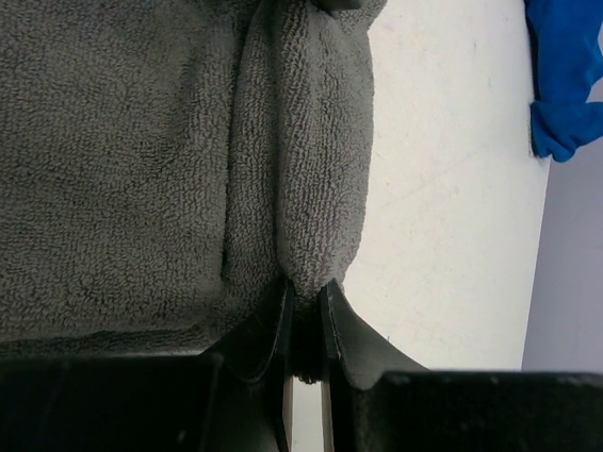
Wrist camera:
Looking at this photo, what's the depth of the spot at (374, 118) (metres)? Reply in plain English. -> Measured from the camera, the spot at (374, 118) is 0.27 m away.
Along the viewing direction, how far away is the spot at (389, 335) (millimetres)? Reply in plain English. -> The spot at (389, 335) lies at roughly 285 mm from the camera.
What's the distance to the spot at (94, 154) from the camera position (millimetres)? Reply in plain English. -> The z-distance from the camera to the spot at (94, 154) is 133 mm.
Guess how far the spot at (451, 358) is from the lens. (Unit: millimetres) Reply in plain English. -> The spot at (451, 358) has a depth from the camera of 354 mm.
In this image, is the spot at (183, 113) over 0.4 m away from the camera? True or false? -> False
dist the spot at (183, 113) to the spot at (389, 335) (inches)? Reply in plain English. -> Between the spot at (183, 113) and the spot at (389, 335), the distance is 8 in.
